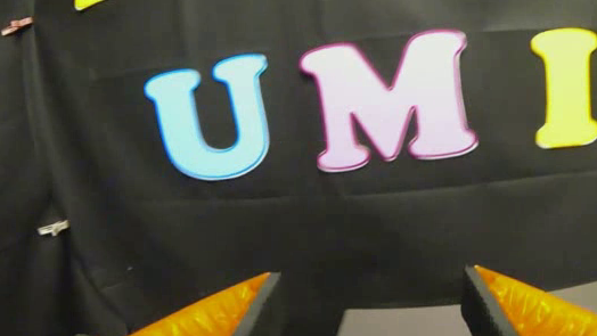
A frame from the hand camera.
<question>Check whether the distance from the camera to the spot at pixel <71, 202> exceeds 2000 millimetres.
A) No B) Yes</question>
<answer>A)</answer>
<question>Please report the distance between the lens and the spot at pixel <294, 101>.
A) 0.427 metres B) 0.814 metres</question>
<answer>B)</answer>
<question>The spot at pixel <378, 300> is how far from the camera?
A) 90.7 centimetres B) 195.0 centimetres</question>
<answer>A)</answer>
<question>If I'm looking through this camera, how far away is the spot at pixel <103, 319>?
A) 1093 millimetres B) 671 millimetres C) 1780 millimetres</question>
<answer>A)</answer>
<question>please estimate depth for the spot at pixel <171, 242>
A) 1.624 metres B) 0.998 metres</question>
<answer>B)</answer>
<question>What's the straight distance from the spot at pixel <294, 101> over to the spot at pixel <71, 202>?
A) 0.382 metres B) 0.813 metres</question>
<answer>B)</answer>
